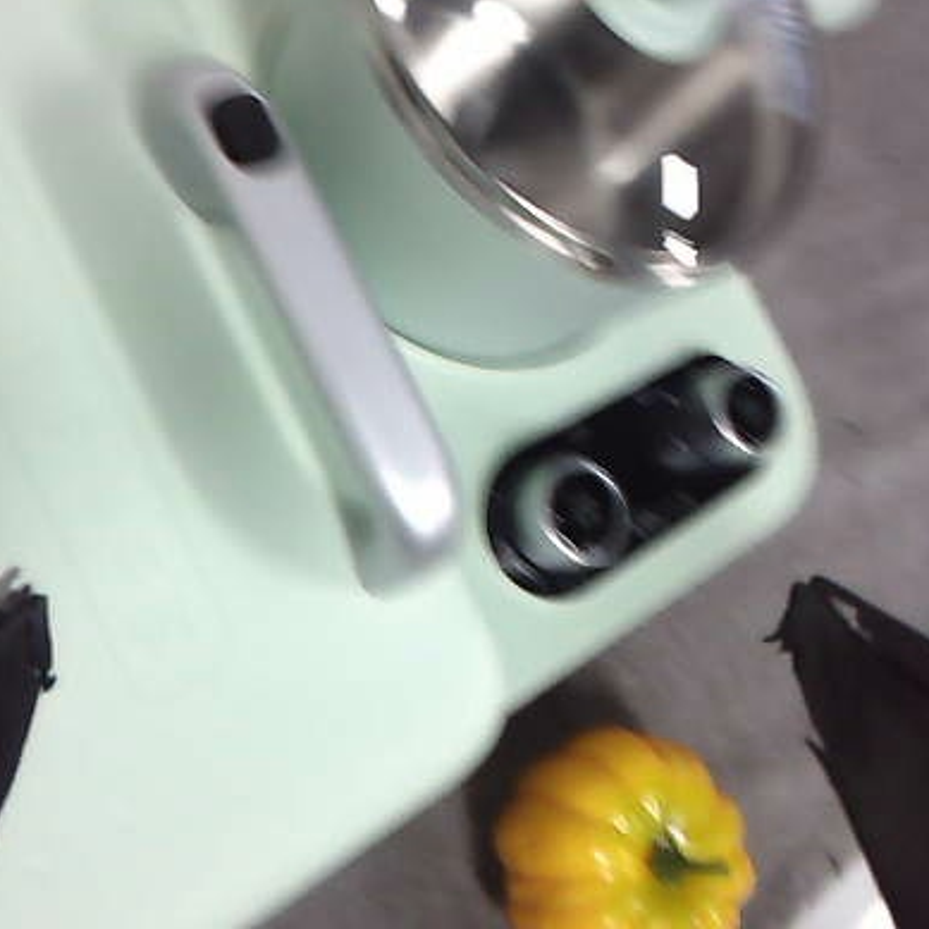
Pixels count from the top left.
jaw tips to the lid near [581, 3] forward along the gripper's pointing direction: 19.8 cm.
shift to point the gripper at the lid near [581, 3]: 4.1 cm right, then 5.8 cm up.
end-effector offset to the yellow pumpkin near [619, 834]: 6.1 cm right, then 18.8 cm down, then 16.2 cm forward.
